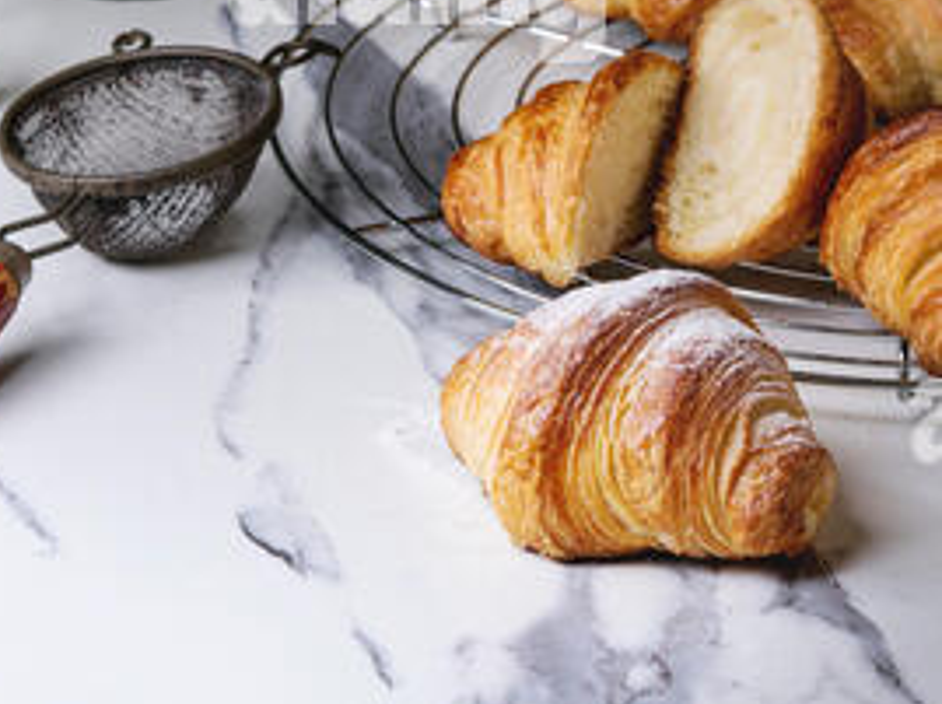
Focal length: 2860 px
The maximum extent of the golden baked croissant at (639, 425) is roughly 11.2 cm.
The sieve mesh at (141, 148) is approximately 8.9 cm in width.
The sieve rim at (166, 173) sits 91.6 cm from the camera.
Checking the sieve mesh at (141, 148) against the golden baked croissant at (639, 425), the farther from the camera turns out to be the sieve mesh.
